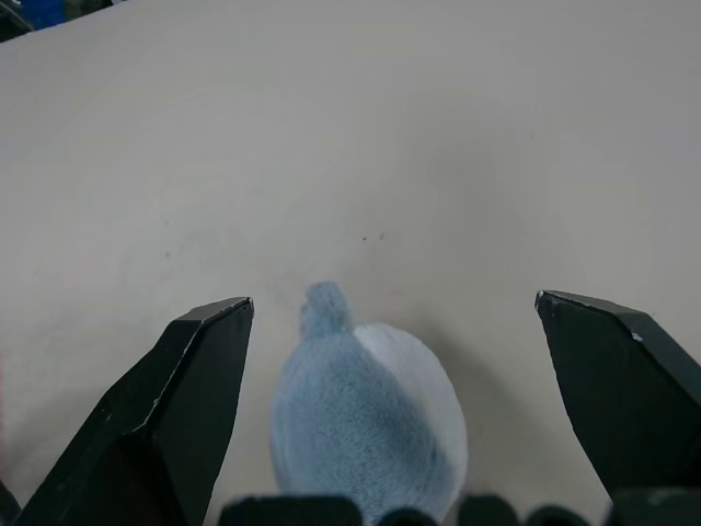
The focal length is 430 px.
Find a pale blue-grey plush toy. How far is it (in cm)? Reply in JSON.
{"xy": [368, 430], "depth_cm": 13.5}
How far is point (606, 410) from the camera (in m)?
0.078
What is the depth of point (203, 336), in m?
0.076
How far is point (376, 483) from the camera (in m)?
0.128
